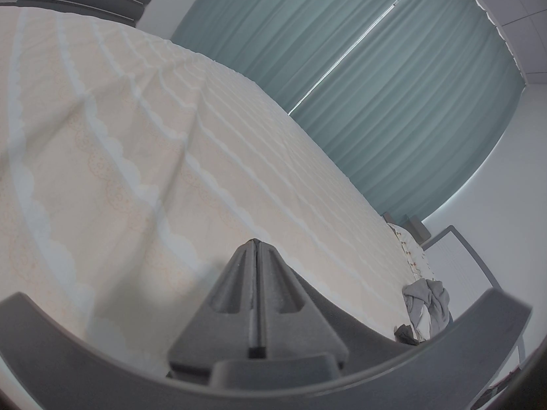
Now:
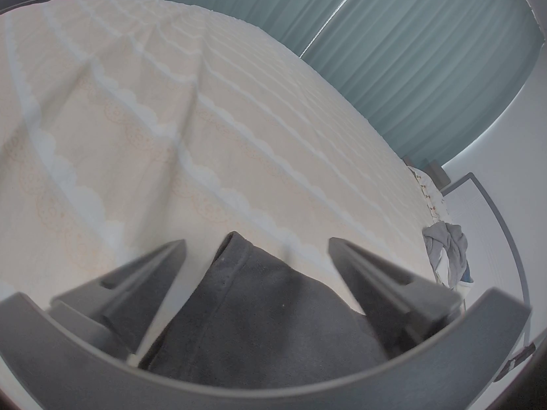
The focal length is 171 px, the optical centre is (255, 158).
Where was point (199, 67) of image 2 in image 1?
[191, 123]
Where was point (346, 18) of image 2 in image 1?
[335, 81]
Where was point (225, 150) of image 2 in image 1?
[204, 219]
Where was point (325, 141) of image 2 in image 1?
[306, 206]
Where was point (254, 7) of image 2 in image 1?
[253, 62]
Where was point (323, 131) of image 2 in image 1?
[305, 196]
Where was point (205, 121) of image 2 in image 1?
[189, 185]
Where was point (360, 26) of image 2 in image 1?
[347, 90]
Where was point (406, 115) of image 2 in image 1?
[387, 174]
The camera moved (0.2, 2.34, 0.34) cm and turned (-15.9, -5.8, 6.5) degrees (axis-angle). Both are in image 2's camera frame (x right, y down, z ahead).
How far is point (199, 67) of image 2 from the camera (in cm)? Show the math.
Same point in image 1: (191, 123)
Lens distortion: too large to triangulate
Depth by eye ~ 21.1 cm
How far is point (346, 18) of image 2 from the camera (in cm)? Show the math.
Same point in image 1: (335, 81)
Lens distortion: too large to triangulate
Depth by eye ~ 93.8 cm
